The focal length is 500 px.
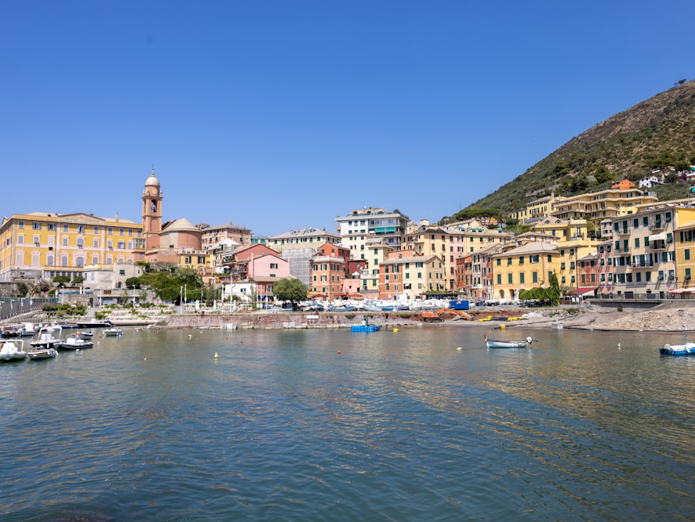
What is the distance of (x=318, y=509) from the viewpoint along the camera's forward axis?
1200 cm

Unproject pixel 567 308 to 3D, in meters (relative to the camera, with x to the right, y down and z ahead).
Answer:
(28.15, 6.13, 63.58)

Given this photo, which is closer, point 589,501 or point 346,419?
point 589,501

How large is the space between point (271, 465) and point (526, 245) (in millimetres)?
69834

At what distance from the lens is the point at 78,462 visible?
1556 cm

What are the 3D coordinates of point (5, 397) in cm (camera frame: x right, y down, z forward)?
(-1706, 683, 2572)

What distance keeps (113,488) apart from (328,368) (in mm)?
20226

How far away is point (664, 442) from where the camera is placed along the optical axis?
52.4ft

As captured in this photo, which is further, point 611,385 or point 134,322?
point 134,322

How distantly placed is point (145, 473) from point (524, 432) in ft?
40.3

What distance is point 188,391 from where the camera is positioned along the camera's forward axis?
26180mm

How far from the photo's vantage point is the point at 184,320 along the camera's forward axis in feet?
238

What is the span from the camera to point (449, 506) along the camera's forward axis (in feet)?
39.0

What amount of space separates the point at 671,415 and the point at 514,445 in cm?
789

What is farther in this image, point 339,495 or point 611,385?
point 611,385

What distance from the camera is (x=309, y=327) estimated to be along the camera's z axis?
6783cm

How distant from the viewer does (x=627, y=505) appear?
1174cm

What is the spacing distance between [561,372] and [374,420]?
49.3ft

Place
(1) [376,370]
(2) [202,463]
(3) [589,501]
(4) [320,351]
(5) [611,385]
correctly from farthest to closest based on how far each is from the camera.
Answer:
(4) [320,351] → (1) [376,370] → (5) [611,385] → (2) [202,463] → (3) [589,501]

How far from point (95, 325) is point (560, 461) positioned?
70831 millimetres

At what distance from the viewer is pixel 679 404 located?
2091 cm

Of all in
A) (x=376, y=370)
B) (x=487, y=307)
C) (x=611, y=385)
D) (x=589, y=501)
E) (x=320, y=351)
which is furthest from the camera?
(x=487, y=307)

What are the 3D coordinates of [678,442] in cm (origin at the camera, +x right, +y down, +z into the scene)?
(1067, 586, 1590)
